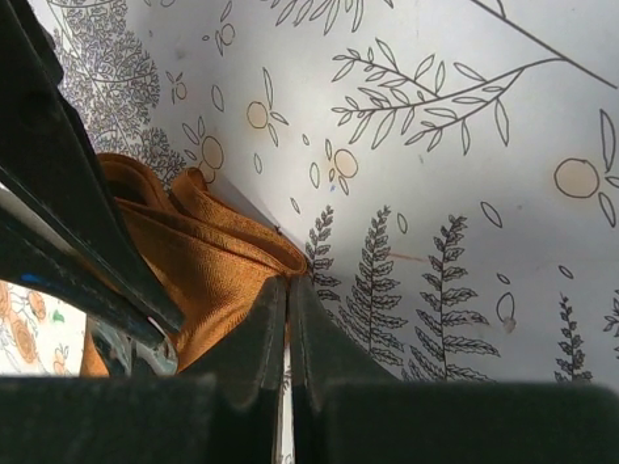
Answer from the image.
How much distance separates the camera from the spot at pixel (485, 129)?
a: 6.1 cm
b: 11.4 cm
b
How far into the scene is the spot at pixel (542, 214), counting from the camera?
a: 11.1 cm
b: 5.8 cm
a
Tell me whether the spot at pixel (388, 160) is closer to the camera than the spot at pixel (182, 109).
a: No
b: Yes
b
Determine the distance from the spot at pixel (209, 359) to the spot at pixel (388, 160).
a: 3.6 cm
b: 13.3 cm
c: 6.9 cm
c
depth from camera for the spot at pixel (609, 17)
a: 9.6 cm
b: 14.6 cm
a
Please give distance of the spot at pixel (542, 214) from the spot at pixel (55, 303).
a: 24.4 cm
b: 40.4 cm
a
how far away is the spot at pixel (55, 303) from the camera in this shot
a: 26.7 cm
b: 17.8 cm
a
